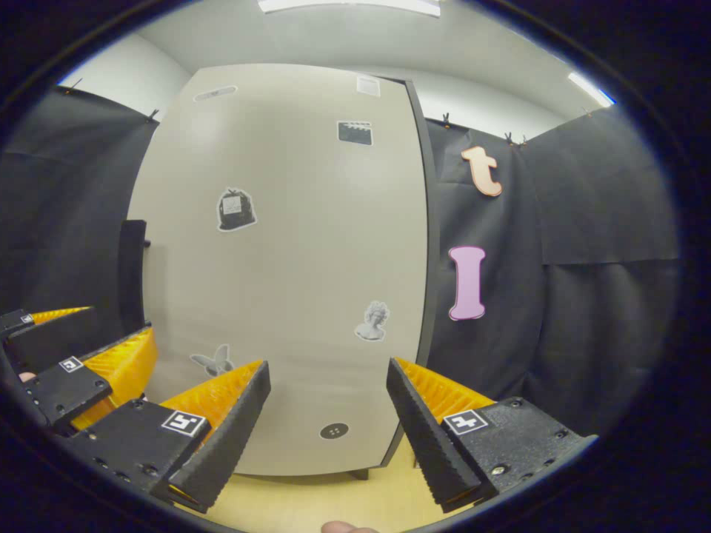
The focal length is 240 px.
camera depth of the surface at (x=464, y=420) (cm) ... 6.7
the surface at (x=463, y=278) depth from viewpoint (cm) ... 76.5
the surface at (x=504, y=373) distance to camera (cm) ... 73.5
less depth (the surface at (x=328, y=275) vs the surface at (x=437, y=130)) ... surface at (x=328, y=275)
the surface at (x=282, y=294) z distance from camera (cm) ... 22.0
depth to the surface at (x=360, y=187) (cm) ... 25.1
